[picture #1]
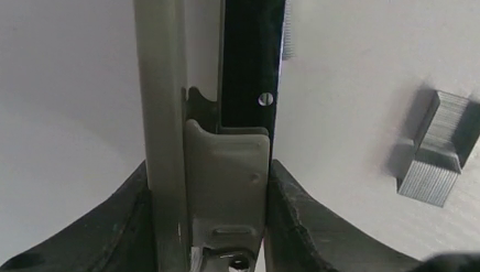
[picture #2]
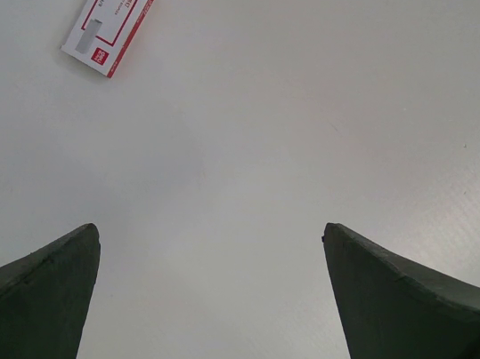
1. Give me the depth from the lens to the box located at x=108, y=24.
~10.5 in
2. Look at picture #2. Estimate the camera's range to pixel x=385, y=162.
~10.7 in
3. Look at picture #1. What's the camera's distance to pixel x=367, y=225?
~6.0 in
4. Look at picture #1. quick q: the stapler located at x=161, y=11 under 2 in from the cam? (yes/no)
no
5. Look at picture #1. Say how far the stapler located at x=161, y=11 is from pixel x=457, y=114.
~3.2 in
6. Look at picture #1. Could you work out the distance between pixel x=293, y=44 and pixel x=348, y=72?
~0.7 in
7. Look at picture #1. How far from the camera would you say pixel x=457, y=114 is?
~5.0 in
